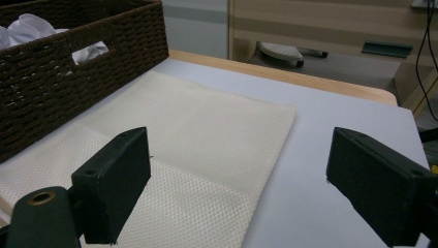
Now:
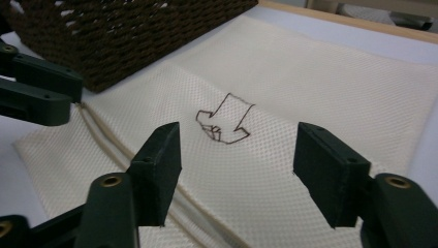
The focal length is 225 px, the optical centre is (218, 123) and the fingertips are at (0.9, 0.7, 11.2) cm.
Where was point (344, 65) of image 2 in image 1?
[230, 110]
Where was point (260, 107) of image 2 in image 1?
[158, 158]
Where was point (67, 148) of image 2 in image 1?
out of view
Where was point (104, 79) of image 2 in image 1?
[6, 149]
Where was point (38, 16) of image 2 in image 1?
out of view
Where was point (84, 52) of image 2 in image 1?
out of view
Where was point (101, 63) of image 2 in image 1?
[1, 135]
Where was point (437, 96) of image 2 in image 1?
[290, 130]
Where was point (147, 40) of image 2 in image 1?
[53, 106]
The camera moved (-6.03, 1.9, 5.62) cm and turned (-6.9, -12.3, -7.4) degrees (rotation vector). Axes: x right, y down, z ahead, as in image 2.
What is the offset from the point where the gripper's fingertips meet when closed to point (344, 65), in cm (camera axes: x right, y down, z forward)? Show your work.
Match in image 1: (230, 110)
Lens distortion: small
With the camera's turn undone = (230, 110) rotated by (6.9, 12.3, 7.4) degrees = (284, 86)
Parallax in x = 284 - 344 = -60 px
Pixels from centre = 284 - 218 = 66 px
Depth = (focal length · move right - pixels from centre · move ahead) / parallax = (225 · (-6.03) - 66 · 5.62) / (-60) = (-1356.75 - 370.92) / (-60) = -1727.67 / (-60) = 28.8 cm
Right of the camera = (x - centre x) · depth / focal length = (344 - 218) · 28.8 / 225 = 16.1 cm
Down from the camera = (y - centre y) · depth / focal length = (65 - 123) · 28.8 / 225 = -7.4 cm
From the fingertips = (right, down, depth) - fingertips = (16.1, -7.4, 28.8) - (0.9, 0.7, 11.2) = (15.2, -8.1, 17.6) cm
If I closed now, would that point be between the fingertips? no
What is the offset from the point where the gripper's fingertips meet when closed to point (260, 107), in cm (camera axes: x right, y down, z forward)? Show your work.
Match in image 1: (158, 158)
Lens distortion: small
With the camera's turn undone = (158, 158) rotated by (6.9, 12.3, 7.4) degrees = (206, 125)
Parallax in x = 206 - 260 = -54 px
Pixels from centre = 206 - 218 = -12 px
Depth = (focal length · move right - pixels from centre · move ahead) / parallax = (225 · (-6.03) - (-12) · 5.62) / (-54) = (-1356.75 - (-67.44)) / (-54) = -1289.31 / (-54) = 23.9 cm
Right of the camera = (x - centre x) · depth / focal length = (260 - 218) · 23.9 / 225 = 4.5 cm
Down from the camera = (y - centre y) · depth / focal length = (107 - 123) · 23.9 / 225 = -1.7 cm
From the fingertips = (right, down, depth) - fingertips = (4.5, -1.7, 23.9) - (0.9, 0.7, 11.2) = (3.6, -2.4, 12.7) cm
If I closed now, would that point be between the fingertips? no
